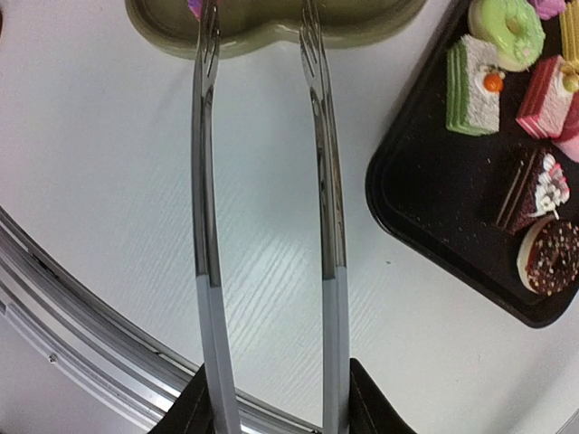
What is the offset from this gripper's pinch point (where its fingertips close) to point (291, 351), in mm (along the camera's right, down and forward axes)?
(8, 60, 152)

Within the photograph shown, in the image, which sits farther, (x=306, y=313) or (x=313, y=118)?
(x=306, y=313)

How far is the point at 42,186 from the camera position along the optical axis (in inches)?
9.39

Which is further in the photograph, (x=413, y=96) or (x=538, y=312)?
(x=538, y=312)

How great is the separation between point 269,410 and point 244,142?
9.56 inches

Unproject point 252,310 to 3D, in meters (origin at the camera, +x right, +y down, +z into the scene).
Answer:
(-0.024, 0.074, 0.241)

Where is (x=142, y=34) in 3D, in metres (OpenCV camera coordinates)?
(-0.110, -0.143, 0.197)

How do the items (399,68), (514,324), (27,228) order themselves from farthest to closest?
(27,228)
(514,324)
(399,68)

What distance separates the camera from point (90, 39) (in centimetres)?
21.2

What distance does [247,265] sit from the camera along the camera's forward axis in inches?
9.24

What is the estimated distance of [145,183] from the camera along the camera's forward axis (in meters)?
0.230

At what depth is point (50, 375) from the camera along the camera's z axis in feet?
0.873

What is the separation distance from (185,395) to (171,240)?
0.178m

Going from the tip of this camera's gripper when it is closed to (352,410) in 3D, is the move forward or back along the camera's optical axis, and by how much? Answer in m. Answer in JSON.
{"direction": "back", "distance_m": 0.018}

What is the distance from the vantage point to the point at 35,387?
27.7 centimetres

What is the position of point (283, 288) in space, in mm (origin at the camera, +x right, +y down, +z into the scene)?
(0, 55, 236)

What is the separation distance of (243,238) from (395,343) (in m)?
0.154

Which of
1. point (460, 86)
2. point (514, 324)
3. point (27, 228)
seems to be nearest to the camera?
point (460, 86)

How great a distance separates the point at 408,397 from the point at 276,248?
0.195 m

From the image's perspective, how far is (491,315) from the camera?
0.746ft

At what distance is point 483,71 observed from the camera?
16.0 cm

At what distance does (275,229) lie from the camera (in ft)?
0.749

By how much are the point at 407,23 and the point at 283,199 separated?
0.168 m

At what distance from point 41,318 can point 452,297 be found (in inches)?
15.86

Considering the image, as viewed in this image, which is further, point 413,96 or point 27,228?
point 27,228

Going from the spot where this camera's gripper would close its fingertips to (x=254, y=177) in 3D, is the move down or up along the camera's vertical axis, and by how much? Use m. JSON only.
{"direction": "up", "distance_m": 0.081}

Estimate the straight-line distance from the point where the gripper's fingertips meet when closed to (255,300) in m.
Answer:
0.148
